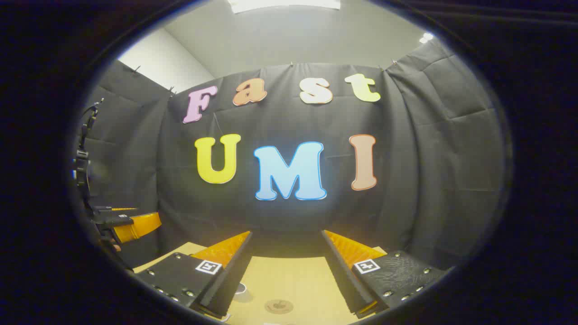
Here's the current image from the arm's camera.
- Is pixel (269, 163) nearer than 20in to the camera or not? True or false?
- false
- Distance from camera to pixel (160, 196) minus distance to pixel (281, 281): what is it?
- 11.4in
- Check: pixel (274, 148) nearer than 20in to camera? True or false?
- false
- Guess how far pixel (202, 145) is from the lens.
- 31.5in
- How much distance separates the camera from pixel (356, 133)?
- 25.9in
